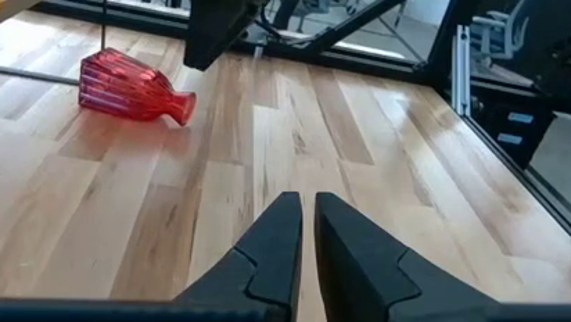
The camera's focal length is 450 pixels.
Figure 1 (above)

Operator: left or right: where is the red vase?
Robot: Left.
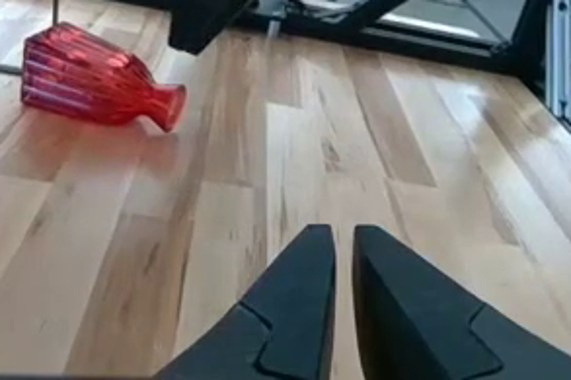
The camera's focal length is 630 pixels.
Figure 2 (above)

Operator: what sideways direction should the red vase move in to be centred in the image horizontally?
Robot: Right.
